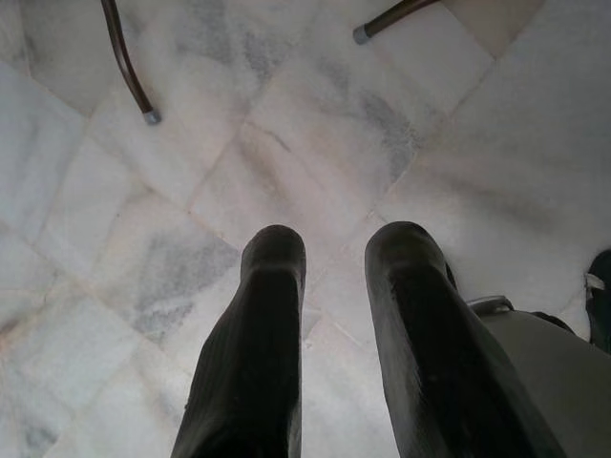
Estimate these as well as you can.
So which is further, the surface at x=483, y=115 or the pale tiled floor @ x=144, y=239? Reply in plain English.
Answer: The more distant is the pale tiled floor @ x=144, y=239.
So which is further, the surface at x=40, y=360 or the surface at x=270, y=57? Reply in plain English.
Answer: The more distant is the surface at x=40, y=360.
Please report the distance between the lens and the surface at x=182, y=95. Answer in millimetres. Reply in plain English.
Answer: It's roughly 641 millimetres from the lens.
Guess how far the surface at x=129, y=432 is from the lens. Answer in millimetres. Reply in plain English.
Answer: Somewhere near 681 millimetres.
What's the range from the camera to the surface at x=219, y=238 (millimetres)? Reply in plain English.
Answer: It's roughly 637 millimetres from the lens.
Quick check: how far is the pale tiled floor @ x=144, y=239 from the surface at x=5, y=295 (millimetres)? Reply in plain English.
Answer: Around 319 millimetres.
